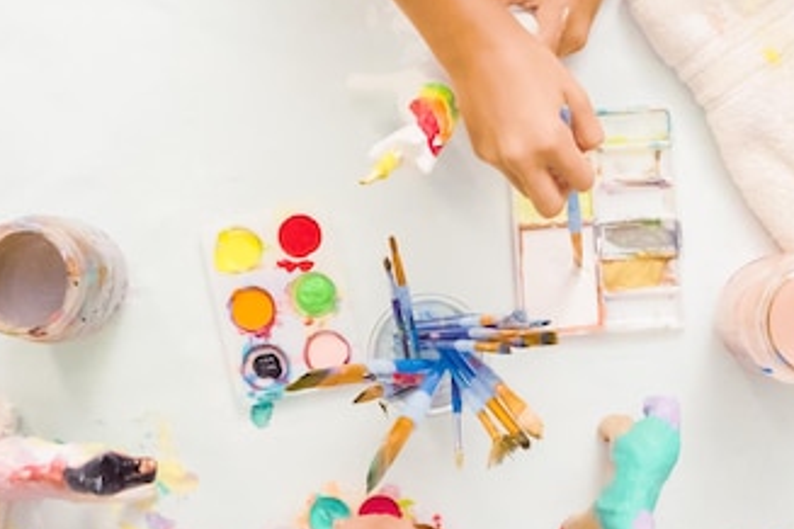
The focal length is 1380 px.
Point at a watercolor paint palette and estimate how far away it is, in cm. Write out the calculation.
Pixel: (608, 239)
Edges: (571, 331), (659, 110)
Span in the image = √((659 - 571)² + (331 - 110)²) = 238 px
Real span ≈ 18.1 cm
Distance = focal length · real span / span in the image = 1380 · 18.1 / 238 = 104.9 cm
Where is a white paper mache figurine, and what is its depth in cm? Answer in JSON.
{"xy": [57, 471], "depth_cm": 96.1}
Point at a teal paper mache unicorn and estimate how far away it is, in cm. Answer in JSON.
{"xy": [630, 508], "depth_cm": 95.0}
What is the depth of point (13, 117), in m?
1.05
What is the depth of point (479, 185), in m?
1.05
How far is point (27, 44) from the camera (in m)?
1.05
